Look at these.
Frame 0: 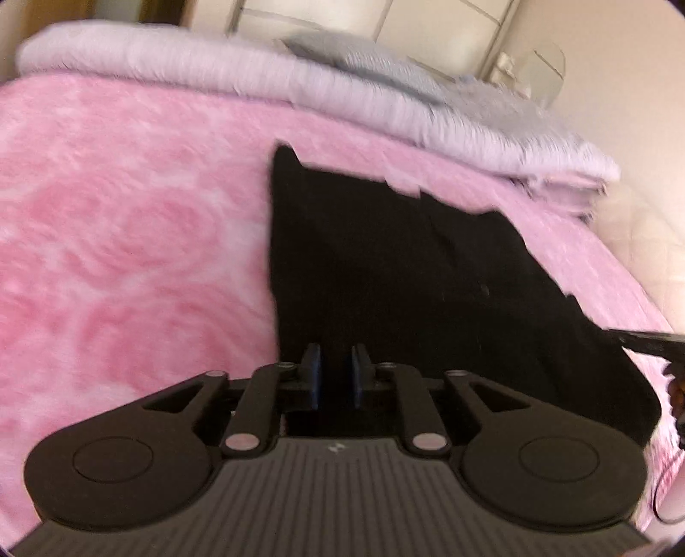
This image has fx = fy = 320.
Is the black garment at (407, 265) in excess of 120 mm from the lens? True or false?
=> True.
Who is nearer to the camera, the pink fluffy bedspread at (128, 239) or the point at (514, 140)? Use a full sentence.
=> In the comparison between the pink fluffy bedspread at (128, 239) and the point at (514, 140), the closer to the camera is the pink fluffy bedspread at (128, 239).
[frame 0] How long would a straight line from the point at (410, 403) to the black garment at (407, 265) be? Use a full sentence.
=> The distance separating the point at (410, 403) and the black garment at (407, 265) is roughly 208 mm.
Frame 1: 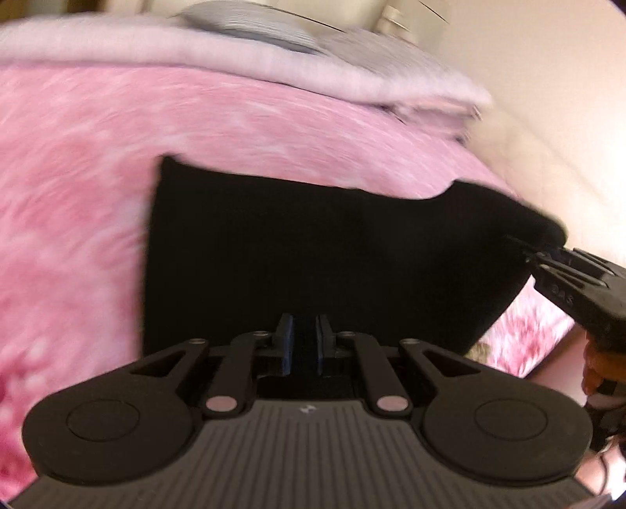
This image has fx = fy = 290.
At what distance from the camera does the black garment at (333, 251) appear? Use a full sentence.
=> Relative to the camera, the black garment at (333, 251) sits at a depth of 281 mm.
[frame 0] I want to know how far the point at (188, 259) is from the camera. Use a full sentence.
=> The z-distance from the camera to the point at (188, 259) is 221 mm.
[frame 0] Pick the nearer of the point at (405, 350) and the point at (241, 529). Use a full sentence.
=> Between the point at (405, 350) and the point at (241, 529), the one closer to the camera is the point at (241, 529).
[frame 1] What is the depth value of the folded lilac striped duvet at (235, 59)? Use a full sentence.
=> The scene depth at the folded lilac striped duvet at (235, 59) is 642 mm.
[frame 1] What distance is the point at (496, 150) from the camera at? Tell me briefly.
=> The depth of the point at (496, 150) is 1006 mm.
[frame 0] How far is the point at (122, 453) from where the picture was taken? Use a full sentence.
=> Measured from the camera, the point at (122, 453) is 47 mm away.
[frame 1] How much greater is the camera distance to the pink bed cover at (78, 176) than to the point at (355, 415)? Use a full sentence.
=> The extra depth of the pink bed cover at (78, 176) over the point at (355, 415) is 189 mm.
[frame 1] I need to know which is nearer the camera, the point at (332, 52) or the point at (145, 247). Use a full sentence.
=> Between the point at (332, 52) and the point at (145, 247), the one more in the foreground is the point at (145, 247).
